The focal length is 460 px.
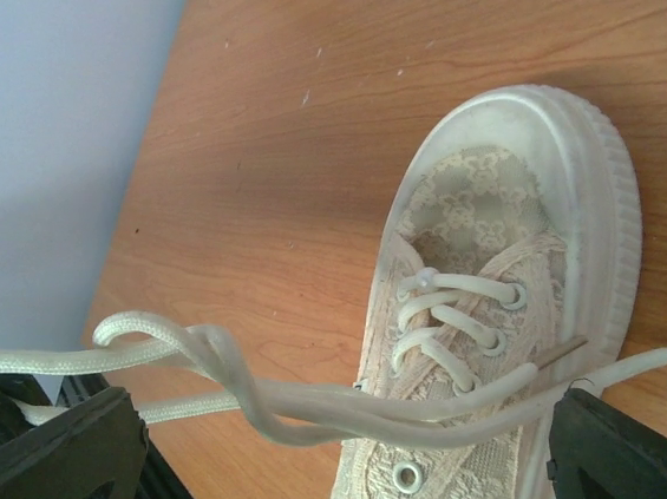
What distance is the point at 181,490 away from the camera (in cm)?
36.9

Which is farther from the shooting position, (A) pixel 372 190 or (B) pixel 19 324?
(B) pixel 19 324

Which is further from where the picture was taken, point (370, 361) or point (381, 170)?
point (381, 170)

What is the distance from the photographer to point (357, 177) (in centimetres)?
29.7

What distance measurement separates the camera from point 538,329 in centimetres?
13.9

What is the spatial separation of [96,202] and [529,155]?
0.70m

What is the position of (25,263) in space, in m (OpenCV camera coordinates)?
(-0.439, 0.020, 0.657)

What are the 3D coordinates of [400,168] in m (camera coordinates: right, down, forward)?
(0.039, -0.048, 0.270)

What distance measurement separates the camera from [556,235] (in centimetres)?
14.5

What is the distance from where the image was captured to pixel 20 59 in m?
0.63

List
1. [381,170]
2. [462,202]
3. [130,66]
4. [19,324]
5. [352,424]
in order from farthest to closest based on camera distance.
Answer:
[130,66] → [19,324] → [381,170] → [462,202] → [352,424]

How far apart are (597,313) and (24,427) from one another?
0.16 metres

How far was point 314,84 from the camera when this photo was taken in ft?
1.19

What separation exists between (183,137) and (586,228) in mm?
508

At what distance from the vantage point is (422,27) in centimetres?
28.5

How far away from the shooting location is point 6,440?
0.353 ft

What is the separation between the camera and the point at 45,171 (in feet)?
2.16

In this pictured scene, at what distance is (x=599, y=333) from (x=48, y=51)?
761 mm

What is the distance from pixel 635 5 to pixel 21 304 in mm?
764

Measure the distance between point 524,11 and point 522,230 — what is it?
14.2 cm

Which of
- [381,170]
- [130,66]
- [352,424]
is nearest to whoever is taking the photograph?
[352,424]

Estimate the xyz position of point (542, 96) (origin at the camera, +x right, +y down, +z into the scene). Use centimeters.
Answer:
(7.3, -5.4, 16.0)
